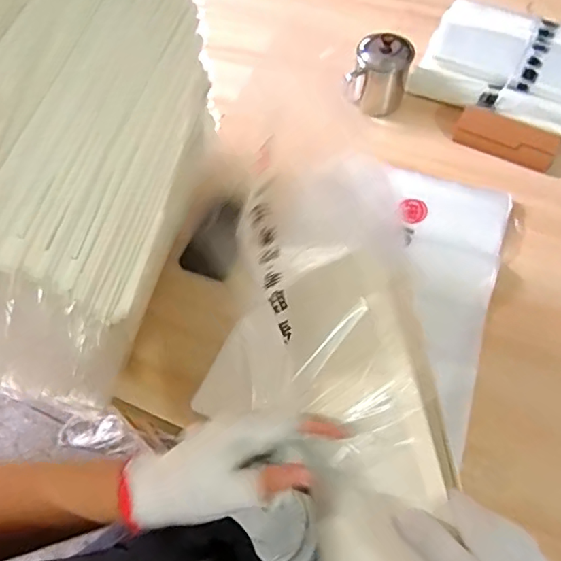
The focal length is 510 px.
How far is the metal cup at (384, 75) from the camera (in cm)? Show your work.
Opposite edges: (392, 32), (368, 115)
Actual size ≈ 14.2 cm
Apparent size = sqrt((392 - 368)^2 + (115 - 32)^2) = 86 px
Depth = focal length * actual size / apparent size = 510 * 14.2 / 86 = 84.2 cm
